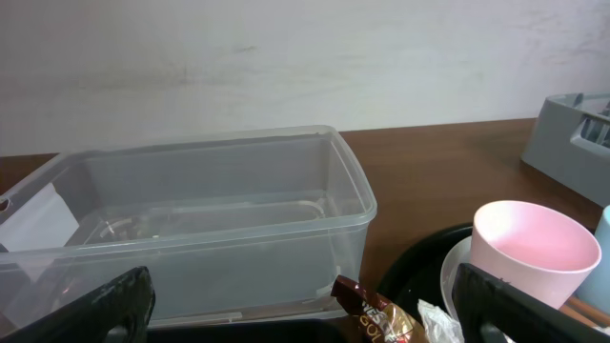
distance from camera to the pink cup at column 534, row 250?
About 29.2 centimetres
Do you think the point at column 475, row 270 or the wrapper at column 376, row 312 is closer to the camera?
The point at column 475, row 270
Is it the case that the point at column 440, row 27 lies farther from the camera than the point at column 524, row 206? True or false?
True
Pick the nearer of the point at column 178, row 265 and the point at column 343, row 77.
The point at column 178, row 265
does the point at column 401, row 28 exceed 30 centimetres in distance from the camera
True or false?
True
